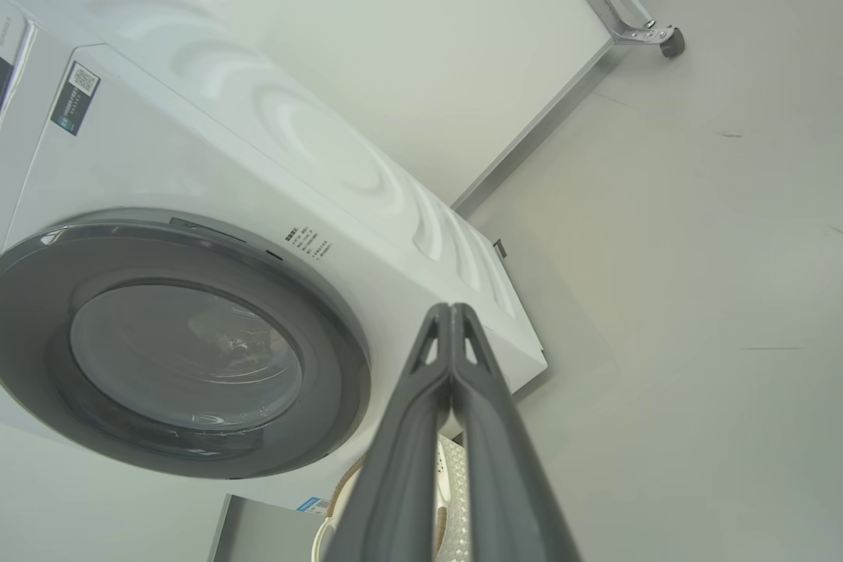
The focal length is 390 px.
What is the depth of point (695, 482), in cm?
42.8
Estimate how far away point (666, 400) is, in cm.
50.1
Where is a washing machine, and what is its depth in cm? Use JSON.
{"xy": [203, 258], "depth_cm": 41.0}
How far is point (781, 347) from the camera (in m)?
0.43
